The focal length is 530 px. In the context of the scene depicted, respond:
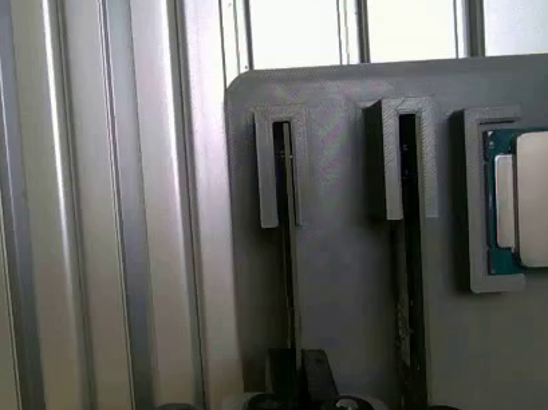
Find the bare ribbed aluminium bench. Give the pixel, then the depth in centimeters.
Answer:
(27, 223), 17.7 centimeters

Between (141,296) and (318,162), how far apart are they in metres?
0.075

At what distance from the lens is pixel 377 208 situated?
0.535 feet

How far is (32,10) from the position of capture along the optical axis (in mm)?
173

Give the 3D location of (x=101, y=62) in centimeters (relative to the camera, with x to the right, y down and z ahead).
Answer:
(-5.8, -4.8, 17.5)

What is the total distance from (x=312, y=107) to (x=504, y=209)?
2.62 inches

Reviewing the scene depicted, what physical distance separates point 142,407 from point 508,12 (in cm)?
18.2

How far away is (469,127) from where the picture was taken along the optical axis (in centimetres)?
16.3

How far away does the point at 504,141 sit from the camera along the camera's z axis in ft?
0.532

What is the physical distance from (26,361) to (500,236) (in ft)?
0.528

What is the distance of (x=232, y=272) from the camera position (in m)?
0.177

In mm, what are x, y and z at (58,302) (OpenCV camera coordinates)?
(-74, 33, 176)

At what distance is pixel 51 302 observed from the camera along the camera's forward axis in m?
0.176

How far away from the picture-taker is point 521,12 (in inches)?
7.05

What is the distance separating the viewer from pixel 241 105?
171 millimetres
